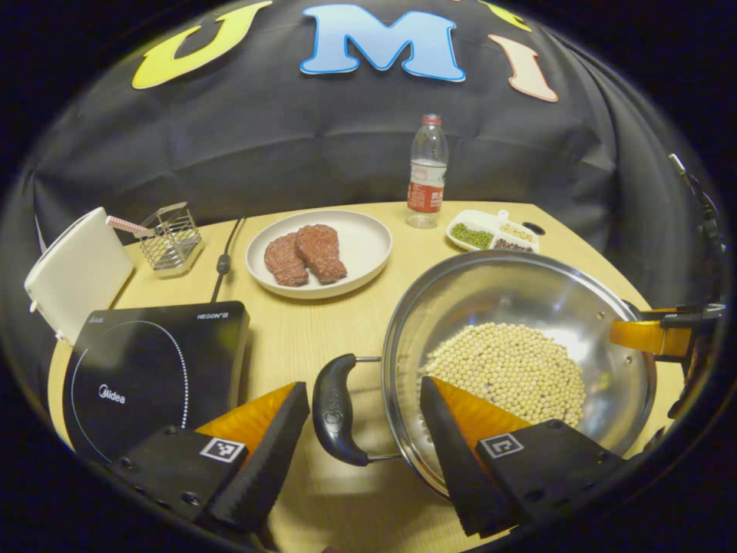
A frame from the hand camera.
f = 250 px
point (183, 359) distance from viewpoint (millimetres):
150
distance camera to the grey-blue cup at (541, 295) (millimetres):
grey-blue cup not found
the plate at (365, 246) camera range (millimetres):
355
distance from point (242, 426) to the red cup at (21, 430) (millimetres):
not in the image
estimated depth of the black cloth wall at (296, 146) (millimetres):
395
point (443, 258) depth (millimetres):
347
